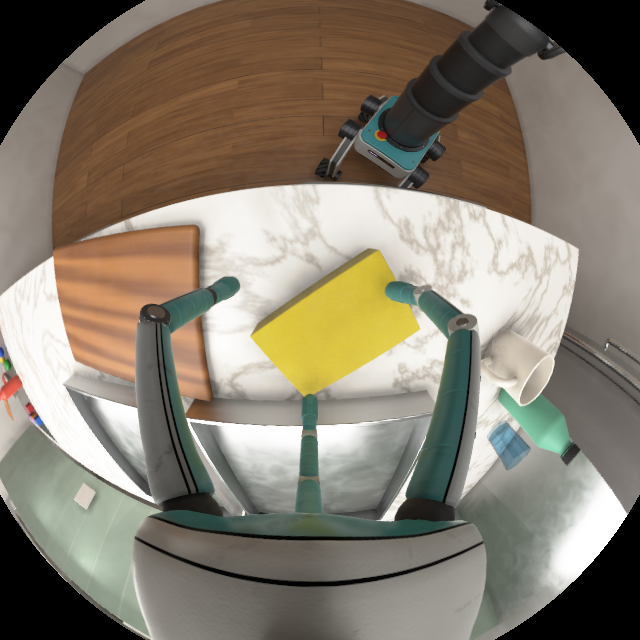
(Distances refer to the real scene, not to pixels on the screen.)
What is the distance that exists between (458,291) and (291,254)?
19.7cm

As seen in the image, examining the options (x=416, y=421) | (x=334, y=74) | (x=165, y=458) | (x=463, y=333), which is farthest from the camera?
(x=334, y=74)

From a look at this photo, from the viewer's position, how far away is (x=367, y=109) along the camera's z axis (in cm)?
55.7

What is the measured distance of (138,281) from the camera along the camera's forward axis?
19.0 cm

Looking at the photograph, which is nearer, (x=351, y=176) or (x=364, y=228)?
(x=364, y=228)

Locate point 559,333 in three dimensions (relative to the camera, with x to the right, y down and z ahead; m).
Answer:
(0.507, 0.029, 0.264)

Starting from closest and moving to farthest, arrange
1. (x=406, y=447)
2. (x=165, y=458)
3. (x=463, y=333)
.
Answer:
(x=165, y=458), (x=463, y=333), (x=406, y=447)

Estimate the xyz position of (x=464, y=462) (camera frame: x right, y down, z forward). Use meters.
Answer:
(0.035, 0.035, 0.037)

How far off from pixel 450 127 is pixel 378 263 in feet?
4.808

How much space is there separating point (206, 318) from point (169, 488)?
0.222 meters

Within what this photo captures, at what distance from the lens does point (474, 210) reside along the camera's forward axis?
19.0 cm

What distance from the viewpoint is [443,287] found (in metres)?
0.223

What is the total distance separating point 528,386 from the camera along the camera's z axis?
20.9 cm

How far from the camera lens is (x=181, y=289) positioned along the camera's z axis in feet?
0.648

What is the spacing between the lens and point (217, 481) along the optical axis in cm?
33.5

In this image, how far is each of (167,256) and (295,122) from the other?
44.70 inches

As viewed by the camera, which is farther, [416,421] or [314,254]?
[416,421]

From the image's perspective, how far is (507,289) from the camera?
226mm

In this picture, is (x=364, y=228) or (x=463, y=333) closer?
(x=463, y=333)

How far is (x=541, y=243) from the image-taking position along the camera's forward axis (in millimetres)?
201

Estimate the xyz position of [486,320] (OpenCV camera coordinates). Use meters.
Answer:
(0.229, 0.001, 0.242)

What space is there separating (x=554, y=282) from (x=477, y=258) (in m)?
0.224

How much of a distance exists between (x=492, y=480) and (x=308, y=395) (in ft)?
2.389
